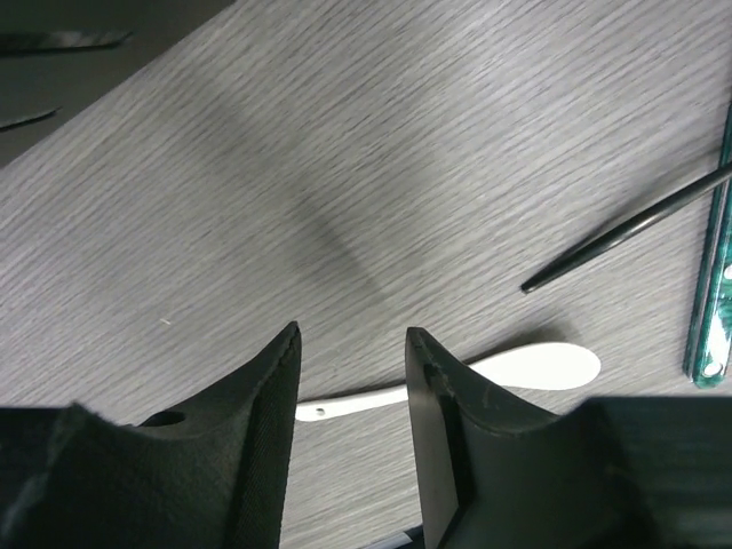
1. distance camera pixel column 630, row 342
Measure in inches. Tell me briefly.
Measured from the camera, pixel column 630, row 342 is 7.2 in away.
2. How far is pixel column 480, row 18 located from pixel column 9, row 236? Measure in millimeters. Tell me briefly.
Pixel column 480, row 18 and pixel column 9, row 236 sit about 172 mm from each other.
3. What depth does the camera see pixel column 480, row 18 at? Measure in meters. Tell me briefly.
Looking through the camera, pixel column 480, row 18 is about 0.125 m away.
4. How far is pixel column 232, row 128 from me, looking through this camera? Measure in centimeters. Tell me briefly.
The distance from the camera to pixel column 232, row 128 is 14.0 cm.
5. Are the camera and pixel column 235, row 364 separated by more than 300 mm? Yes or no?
no
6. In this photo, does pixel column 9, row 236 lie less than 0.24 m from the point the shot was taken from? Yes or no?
yes
